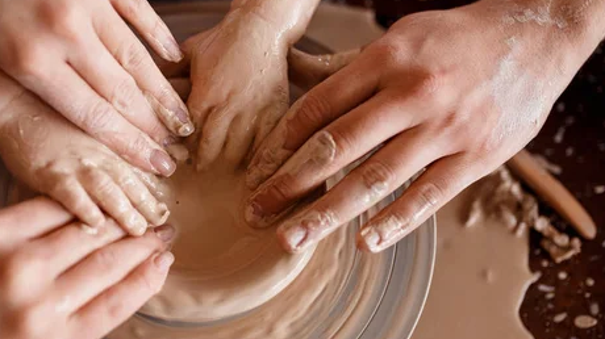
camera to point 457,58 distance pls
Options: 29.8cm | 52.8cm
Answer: 52.8cm
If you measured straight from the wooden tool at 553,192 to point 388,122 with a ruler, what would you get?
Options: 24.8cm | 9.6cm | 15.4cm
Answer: 15.4cm
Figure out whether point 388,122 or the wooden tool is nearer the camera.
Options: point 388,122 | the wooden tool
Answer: point 388,122
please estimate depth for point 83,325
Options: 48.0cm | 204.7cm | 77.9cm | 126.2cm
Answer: 48.0cm
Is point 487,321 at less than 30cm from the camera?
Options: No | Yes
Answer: No
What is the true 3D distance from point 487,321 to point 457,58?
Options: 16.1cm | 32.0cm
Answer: 16.1cm
